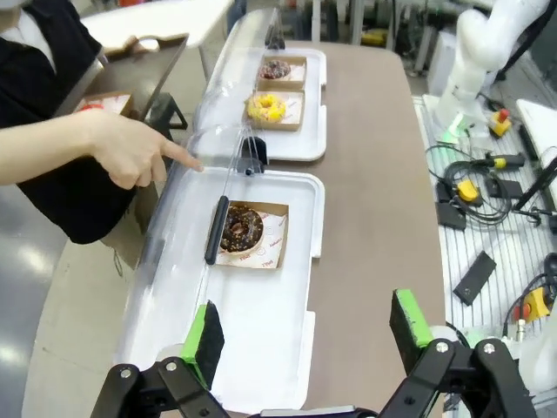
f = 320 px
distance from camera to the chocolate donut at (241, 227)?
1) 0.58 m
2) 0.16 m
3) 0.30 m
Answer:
1) 0.58 m
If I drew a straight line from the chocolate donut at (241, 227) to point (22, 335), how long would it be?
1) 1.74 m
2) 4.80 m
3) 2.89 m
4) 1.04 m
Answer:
1) 1.74 m
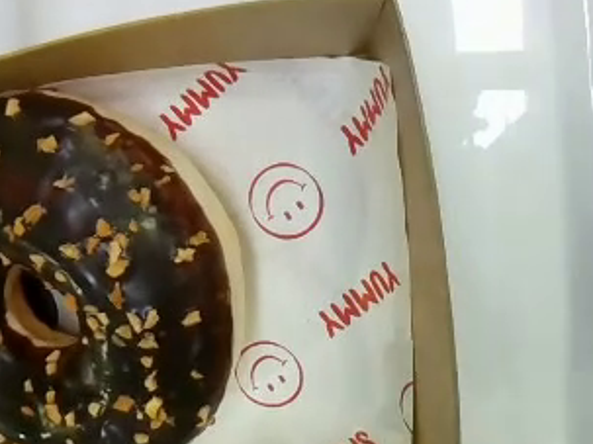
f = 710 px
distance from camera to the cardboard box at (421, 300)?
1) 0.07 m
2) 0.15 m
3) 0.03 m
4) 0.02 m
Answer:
2) 0.15 m
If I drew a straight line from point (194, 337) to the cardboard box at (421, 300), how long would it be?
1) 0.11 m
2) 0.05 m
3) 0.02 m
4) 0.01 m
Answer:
2) 0.05 m
